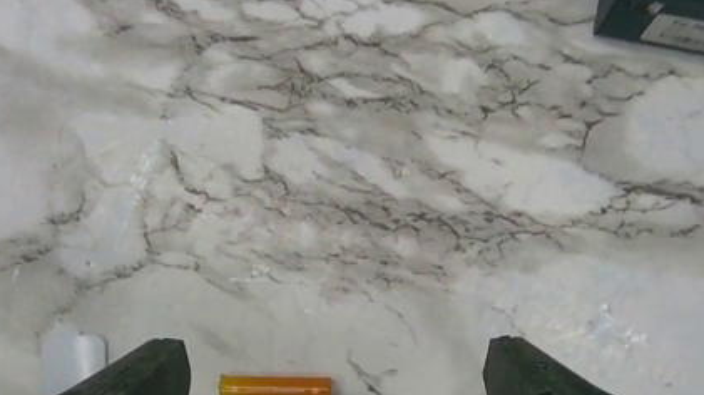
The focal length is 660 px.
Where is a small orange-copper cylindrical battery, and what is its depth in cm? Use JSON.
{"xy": [236, 389], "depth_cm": 24.9}
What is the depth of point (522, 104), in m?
0.264
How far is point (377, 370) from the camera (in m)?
0.256
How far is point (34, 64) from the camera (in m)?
0.279
